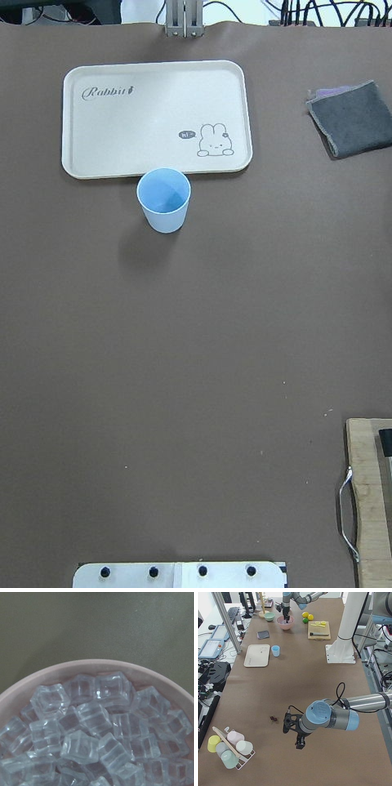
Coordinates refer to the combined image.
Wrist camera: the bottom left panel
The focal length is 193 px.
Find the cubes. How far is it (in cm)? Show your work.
Pixel: (89, 737)
Edge pixels: (64, 741), (98, 754)
Size in the image = sqrt((98 - 64)**2 + (754 - 741)**2) = 36 px
Actual size ~ 3.1 cm
Depth = focal length * actual size / size in the image = 193 * 3.1 / 36 = 16.6 cm
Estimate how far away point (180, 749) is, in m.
0.170
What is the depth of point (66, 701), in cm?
16.2
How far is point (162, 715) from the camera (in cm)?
16.1
